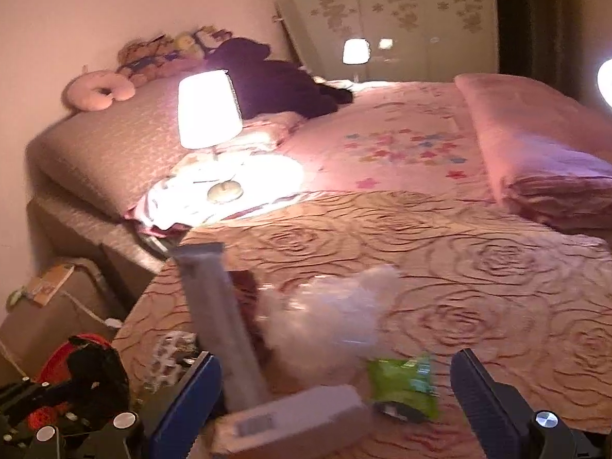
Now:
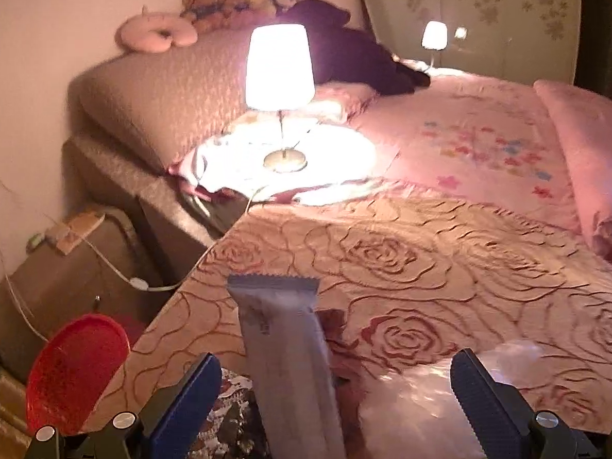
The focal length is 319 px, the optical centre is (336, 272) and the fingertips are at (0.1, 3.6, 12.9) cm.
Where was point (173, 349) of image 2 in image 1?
[144, 330]
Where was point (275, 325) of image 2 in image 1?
[197, 269]
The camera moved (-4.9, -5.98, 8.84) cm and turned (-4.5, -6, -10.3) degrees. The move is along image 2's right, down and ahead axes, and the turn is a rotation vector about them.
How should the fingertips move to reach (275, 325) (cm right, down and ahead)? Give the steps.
Same point in image 1: (197, 269)
Lens distortion: small
Corrected for the turn = (197, 269) rotated by (4.5, 6, 10.3) degrees = (239, 223)
Shift in y = 223 − 325 = -102 px
Pixels from centre = 223 − 272 = -49 px
Depth = (focal length × move down − pixels from centre × move ahead) ÷ shift = (319 × (-5.98) − (-49) × 8.84) ÷ (-102) = (-1907.62 − (-433.16)) ÷ (-102) = -1474.46 ÷ (-102) = 14.5 cm
Right of the camera = (x − centre x) × depth ÷ focal length = (275 − 336) × 14.5 ÷ 319 = -2.8 cm
Down from the camera = (y − centre y) × depth ÷ focal length = (325 − 272) × 14.5 ÷ 319 = 2.4 cm
Offset = (right, down, depth) − fingertips = (-2.8, 2.4, 14.5) − (0.1, 3.6, 12.9) = (-2.9, -1.2, 1.6) cm
Between the fingers? no
